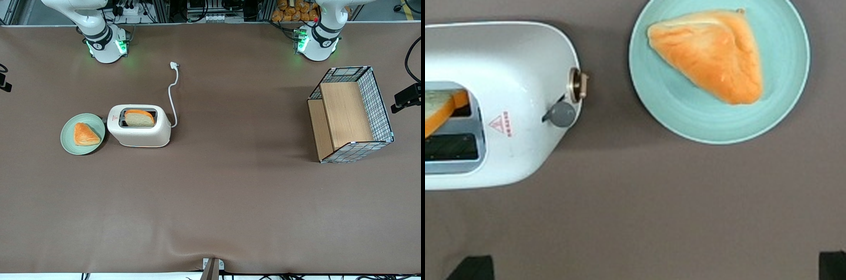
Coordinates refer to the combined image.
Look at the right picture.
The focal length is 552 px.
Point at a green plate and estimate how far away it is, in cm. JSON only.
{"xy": [785, 90], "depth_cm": 62.6}
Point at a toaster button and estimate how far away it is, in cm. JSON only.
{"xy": [563, 115], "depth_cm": 50.6}
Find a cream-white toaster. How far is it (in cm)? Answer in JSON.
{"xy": [527, 102], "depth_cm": 48.7}
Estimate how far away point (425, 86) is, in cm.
48.6
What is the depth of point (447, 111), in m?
0.489
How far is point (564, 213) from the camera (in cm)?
69.0
